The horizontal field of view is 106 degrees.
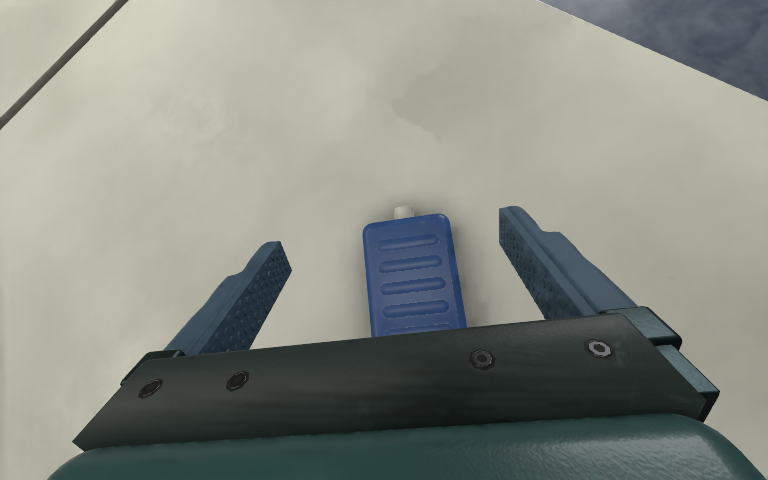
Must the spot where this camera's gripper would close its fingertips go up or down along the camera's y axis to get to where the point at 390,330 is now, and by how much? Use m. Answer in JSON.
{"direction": "down", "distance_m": 0.085}

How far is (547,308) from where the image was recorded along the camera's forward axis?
3.85 inches

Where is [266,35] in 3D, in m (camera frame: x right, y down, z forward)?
(-0.171, -0.297, 0.428)

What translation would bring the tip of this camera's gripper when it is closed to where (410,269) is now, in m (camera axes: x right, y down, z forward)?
(0.024, 0.028, 0.135)

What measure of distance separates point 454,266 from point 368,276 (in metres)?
0.085

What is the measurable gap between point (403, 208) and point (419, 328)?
122mm

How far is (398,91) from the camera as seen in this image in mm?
374

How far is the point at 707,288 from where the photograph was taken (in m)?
0.276

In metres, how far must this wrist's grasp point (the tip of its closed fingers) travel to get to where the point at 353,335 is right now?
0.195

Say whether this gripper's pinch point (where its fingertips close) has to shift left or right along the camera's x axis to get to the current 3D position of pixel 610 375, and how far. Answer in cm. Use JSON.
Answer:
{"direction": "right", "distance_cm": 3.6}

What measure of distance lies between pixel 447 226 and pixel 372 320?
118 mm

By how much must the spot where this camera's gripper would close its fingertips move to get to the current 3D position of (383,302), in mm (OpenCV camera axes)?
(-3, 60, 132)

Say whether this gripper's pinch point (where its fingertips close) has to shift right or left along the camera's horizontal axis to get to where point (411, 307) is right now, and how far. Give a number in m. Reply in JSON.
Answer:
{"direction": "right", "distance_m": 0.024}

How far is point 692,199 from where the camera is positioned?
0.968 feet

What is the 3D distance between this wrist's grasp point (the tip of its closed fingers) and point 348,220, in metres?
0.199

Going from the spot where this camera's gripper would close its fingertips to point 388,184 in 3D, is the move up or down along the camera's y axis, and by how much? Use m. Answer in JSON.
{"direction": "up", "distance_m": 0.066}

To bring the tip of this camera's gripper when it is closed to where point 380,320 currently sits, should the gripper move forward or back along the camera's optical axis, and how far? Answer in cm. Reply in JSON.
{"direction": "forward", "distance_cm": 12.9}

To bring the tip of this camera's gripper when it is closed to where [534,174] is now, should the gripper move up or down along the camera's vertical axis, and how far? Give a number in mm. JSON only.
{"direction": "up", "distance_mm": 73}

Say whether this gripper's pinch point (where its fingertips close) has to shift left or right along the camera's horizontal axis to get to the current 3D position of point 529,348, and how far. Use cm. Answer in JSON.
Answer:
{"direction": "right", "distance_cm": 2.6}

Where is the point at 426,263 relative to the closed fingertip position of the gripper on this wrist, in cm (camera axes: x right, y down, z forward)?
(3.9, 2.2, 13.4)
